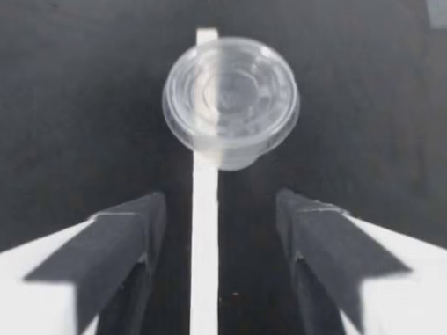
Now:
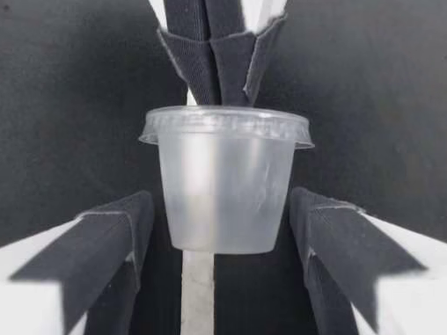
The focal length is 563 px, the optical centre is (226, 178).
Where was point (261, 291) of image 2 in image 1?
[254, 208]
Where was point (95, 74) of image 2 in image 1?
[125, 53]
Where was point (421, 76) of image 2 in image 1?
[378, 54]
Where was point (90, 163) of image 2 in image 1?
[121, 116]
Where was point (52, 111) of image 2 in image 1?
[92, 79]
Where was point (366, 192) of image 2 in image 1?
[335, 138]
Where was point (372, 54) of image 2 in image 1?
[340, 38]
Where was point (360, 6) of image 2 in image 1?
[330, 4]
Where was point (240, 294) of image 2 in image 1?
[238, 210]
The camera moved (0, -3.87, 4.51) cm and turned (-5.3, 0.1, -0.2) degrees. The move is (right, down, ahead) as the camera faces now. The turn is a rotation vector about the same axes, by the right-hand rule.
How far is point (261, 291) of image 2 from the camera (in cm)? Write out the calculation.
Same point in image 1: (254, 208)
Lens distortion: small
Without the rotation = (254, 208) rotated by (5.3, -0.1, 0.2) degrees = (253, 156)
Parallax in y = 156 - 291 = -135 px
Pixels from centre = 156 - 178 = -22 px
Depth = (focal length × move down - pixels from centre × move ahead) / parallax = (563 × (-3.87) - (-22) × 4.51) / (-135) = (-2178.81 - (-99.22)) / (-135) = -2079.59 / (-135) = 15.4 cm
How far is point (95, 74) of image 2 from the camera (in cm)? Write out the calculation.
Same point in image 1: (125, 53)
Lens distortion: small
Without the rotation = (125, 53) rotated by (5.3, -0.1, 0.2) degrees = (122, -3)
Parallax in y = -3 - 74 = -77 px
Pixels from centre = -3 - 178 = -181 px
Depth = (focal length × move down - pixels from centre × move ahead) / parallax = (563 × (-3.87) - (-181) × 4.51) / (-77) = (-2178.81 - (-816.31)) / (-77) = -1362.5 / (-77) = 17.7 cm
